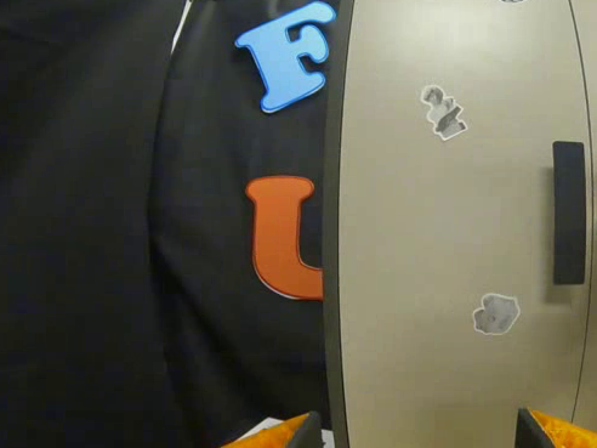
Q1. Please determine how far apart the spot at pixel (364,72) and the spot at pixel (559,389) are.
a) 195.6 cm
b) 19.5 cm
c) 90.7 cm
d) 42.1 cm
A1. d

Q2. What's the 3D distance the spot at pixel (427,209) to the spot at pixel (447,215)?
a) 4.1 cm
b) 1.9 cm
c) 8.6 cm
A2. b

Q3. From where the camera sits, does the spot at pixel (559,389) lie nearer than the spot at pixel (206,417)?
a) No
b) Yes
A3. b

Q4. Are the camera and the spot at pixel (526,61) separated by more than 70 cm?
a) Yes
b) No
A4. b

